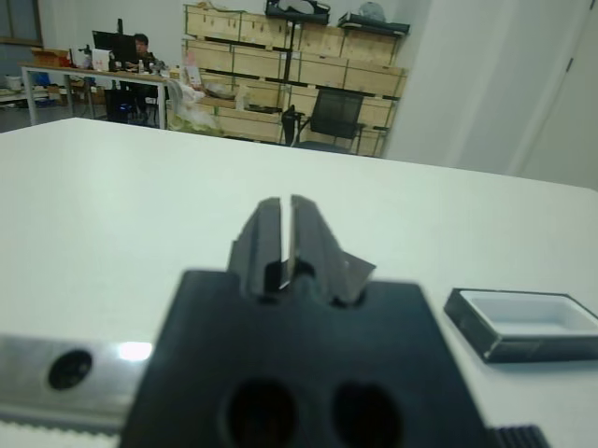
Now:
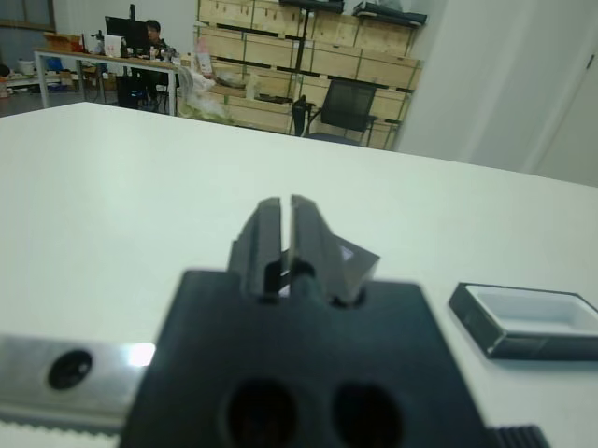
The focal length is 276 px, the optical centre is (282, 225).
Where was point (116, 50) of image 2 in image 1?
[104, 64]
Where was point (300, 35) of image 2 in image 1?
[287, 46]
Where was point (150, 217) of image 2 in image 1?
[144, 232]
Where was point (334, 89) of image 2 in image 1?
[323, 98]
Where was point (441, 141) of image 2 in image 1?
[428, 146]
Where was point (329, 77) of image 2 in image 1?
[317, 87]
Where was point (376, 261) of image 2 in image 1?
[372, 269]
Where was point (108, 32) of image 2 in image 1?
[96, 46]
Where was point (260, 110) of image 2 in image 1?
[250, 120]
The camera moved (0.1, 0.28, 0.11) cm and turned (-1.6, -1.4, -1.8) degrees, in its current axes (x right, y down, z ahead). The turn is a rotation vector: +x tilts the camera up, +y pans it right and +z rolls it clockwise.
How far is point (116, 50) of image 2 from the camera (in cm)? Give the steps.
In image 1: (104, 64)
Lens distortion: small
Corrected for the turn = (104, 64) rotated by (1.6, 1.4, 1.8) degrees = (116, 51)
Shift in y = 51 - 50 = 1 px, too small to triangulate
Depth ≈ 274.2 cm
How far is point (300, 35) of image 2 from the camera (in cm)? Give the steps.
In image 1: (287, 46)
Lens distortion: small
Corrected for the turn = (287, 46) rotated by (1.6, 1.4, 1.8) degrees = (300, 35)
Shift in x = 300 - 300 = 0 px, too small to triangulate
Depth ≈ 233.9 cm
